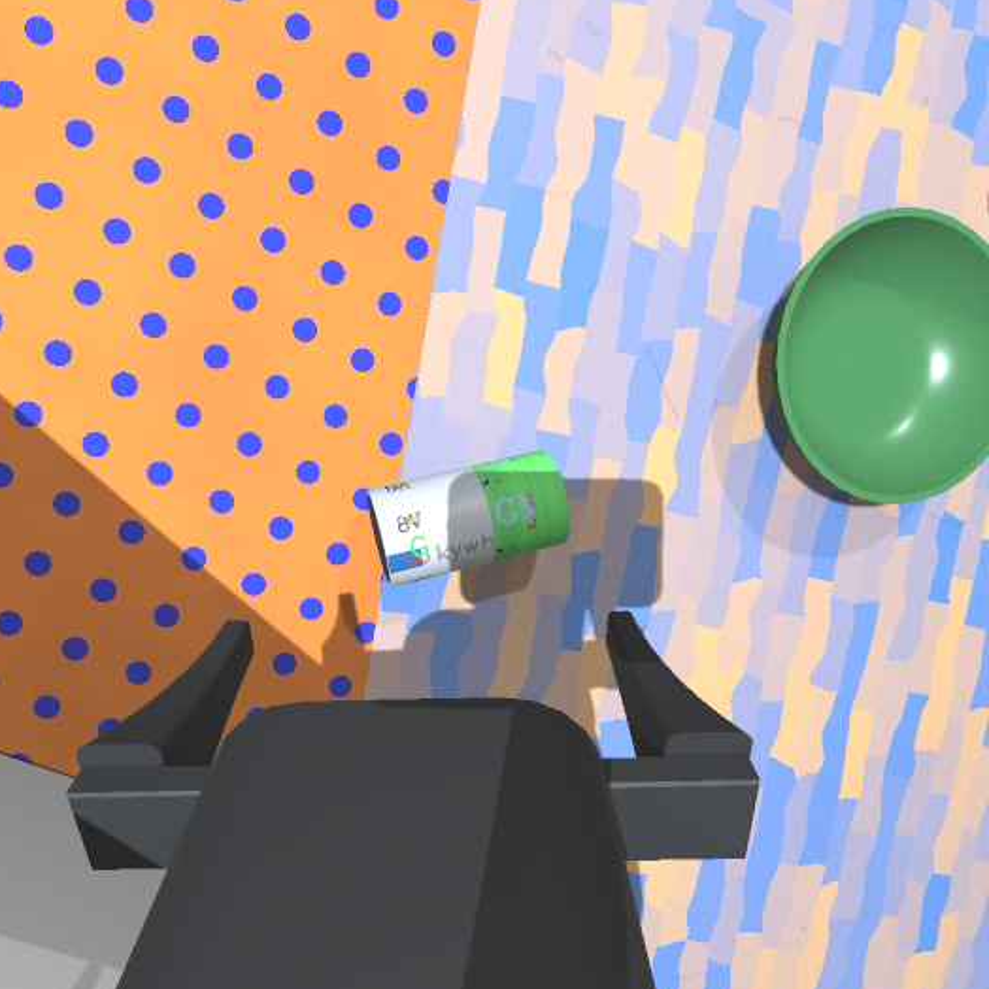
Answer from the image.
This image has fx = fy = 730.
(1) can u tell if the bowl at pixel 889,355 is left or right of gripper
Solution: right
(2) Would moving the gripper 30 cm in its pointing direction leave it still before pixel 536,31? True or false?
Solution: false
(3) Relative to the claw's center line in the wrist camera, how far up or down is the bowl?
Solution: up 2.7 cm
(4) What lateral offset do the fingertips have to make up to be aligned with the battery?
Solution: right 0.9 cm
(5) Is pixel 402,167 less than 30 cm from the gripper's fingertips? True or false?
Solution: true
